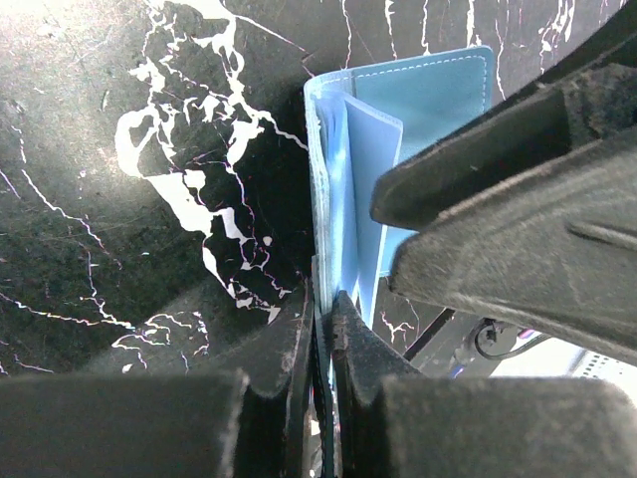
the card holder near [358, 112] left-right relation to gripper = right
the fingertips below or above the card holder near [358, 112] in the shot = below
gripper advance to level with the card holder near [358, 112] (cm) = 5.8
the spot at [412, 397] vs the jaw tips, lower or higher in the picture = lower
